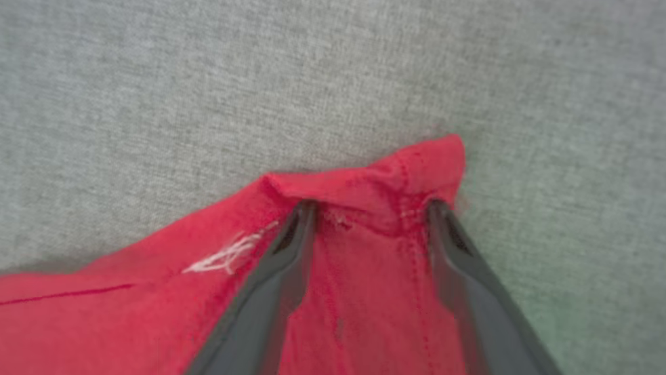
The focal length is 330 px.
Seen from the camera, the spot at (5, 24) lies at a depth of 11 cm.
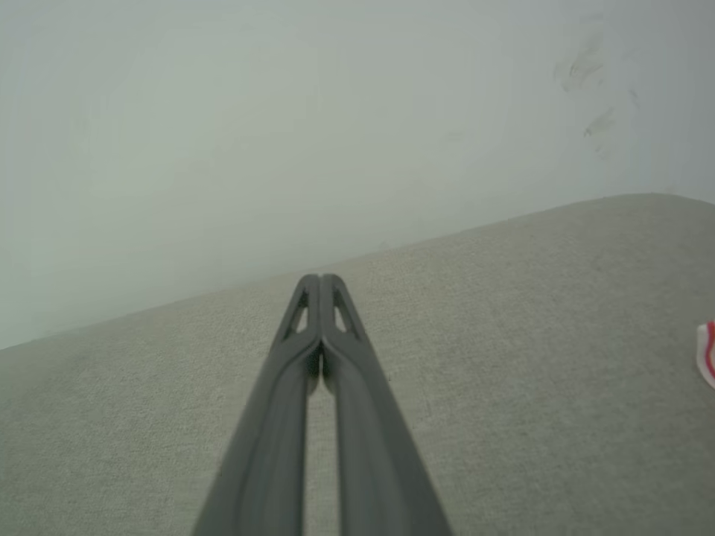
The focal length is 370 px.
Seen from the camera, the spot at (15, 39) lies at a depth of 45 cm.
